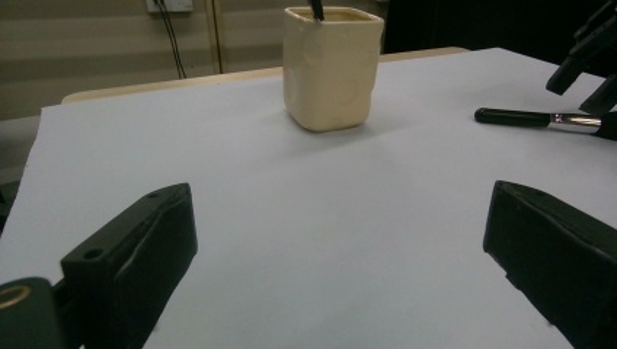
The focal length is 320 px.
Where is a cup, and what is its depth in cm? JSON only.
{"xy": [331, 47], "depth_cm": 27.8}
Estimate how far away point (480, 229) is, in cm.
23.0
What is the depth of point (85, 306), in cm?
6.1
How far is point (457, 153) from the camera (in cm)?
31.6
